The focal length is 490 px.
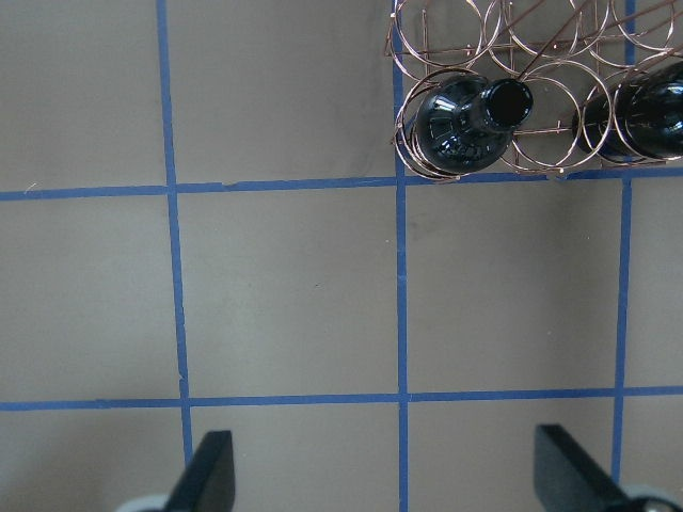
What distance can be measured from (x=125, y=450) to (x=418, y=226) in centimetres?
42.0

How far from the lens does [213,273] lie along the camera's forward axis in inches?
21.21

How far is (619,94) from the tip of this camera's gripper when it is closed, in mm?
381

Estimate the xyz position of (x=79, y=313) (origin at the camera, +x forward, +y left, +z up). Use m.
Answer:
(0.547, 0.298, -0.067)

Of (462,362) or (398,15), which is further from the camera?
(462,362)

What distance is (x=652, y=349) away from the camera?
0.54 metres

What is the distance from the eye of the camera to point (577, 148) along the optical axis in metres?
0.51

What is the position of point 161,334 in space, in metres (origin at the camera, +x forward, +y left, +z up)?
(0.548, 0.207, -0.091)

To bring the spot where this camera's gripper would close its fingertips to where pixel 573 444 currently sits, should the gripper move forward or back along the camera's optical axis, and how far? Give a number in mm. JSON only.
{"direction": "back", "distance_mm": 29}

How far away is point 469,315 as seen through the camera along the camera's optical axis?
539mm

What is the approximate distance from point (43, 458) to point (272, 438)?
269 millimetres

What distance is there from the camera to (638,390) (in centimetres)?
54.5

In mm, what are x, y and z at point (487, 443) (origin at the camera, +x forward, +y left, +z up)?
(555, -157, -215)

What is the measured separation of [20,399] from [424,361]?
46.1 cm

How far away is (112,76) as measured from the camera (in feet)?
1.70

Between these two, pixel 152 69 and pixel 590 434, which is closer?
pixel 152 69

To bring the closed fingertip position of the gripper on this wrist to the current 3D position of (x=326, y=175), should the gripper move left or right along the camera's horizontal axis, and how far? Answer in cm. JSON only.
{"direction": "left", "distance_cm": 3.4}

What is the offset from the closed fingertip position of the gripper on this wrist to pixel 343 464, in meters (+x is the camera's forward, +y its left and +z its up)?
(0.402, 0.016, -0.181)

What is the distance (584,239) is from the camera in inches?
20.75

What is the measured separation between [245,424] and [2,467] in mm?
294

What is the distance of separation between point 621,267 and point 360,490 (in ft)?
1.25

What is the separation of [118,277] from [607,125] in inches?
19.82

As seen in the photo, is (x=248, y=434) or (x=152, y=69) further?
(x=248, y=434)

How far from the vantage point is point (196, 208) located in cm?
53.1

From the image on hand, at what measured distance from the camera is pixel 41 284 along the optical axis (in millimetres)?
544
